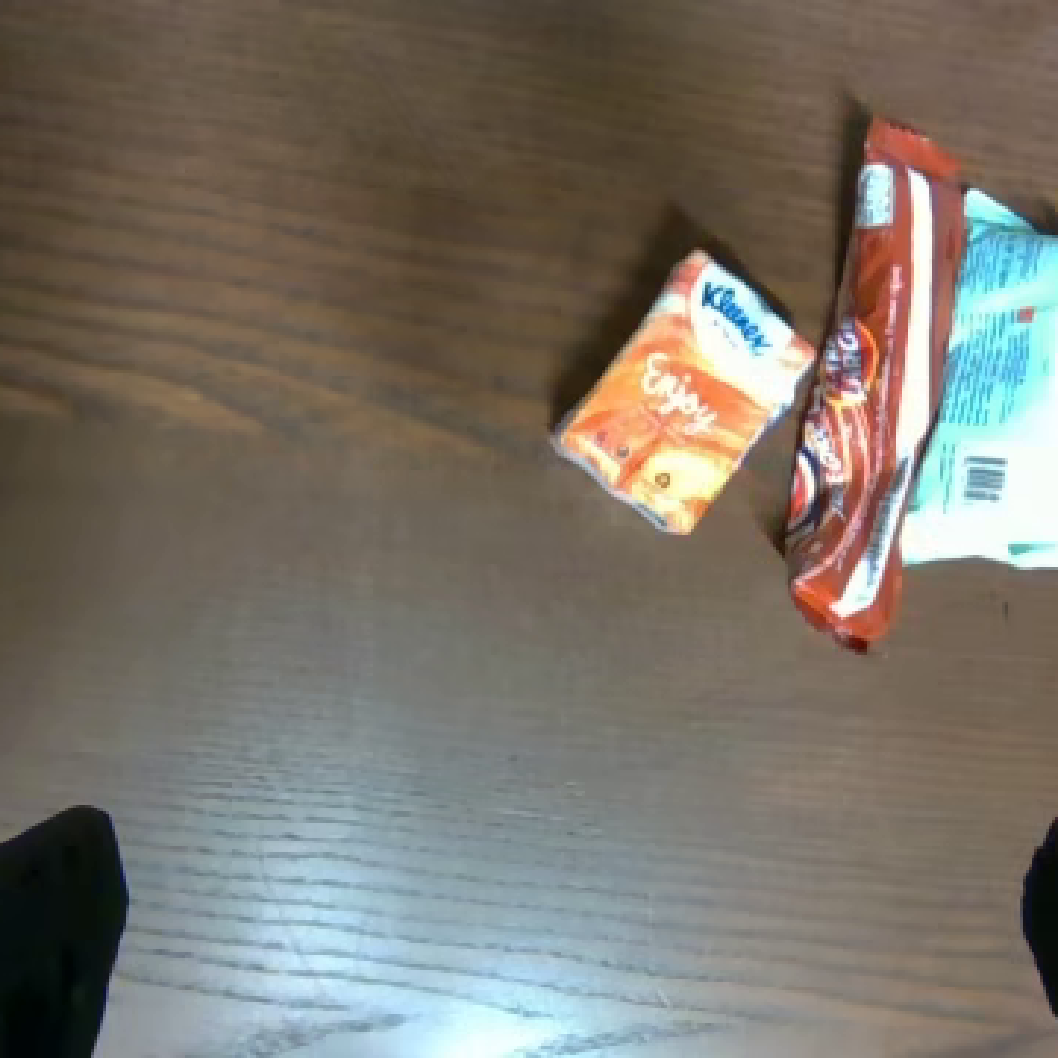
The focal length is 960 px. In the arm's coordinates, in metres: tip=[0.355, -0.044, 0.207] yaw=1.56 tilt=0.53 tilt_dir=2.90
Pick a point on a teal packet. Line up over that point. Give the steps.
Teal packet: pixel (1027, 501)
Where the gripper would land: (474, 674)
Error right in the picture ≈ 0.167 m
Error up in the picture ≈ 0.057 m
Picture right, in the arm's axes = (cos(yaw), sin(yaw)) = (cos(1.56), sin(1.56)) = (0.011, 1.000)
Picture up, in the arm's axes = (-sin(yaw), cos(yaw)) = (-1.000, 0.011)
Move = error right * picture right + error up * picture up = 0.167 * (0.011, 1.000) + 0.057 * (-1.000, 0.011) = (-0.055, 0.168) m
Target = tip + move = (0.355, -0.044) + (-0.055, 0.168) = (0.300, 0.124) m
Distance to move = sqrt((-0.055)^2 + 0.168^2) = 0.177 m
Lined up already (within 0.02 m)? 0.177 >= 0.02, so no
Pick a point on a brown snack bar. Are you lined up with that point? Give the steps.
Brown snack bar: pixel (886, 351)
Where the gripper would land: (474, 674)
Error right in the picture ≈ 0.124 m
Error up in the picture ≈ 0.103 m
Picture right, in the arm's axes = (cos(yaw), sin(yaw)) = (cos(1.56), sin(1.56)) = (0.011, 1.000)
Picture up, in the arm's axes = (-sin(yaw), cos(yaw)) = (-1.000, 0.011)
Move = error right * picture right + error up * picture up = 0.124 * (0.011, 1.000) + 0.103 * (-1.000, 0.011) = (-0.102, 0.125) m
Target = tip + move = (0.355, -0.044) + (-0.102, 0.125) = (0.253, 0.081) m
Distance to move = sqrt((-0.102)^2 + 0.125^2) = 0.161 m
Lined up (within 0.02 m)? 0.161 >= 0.02, so no
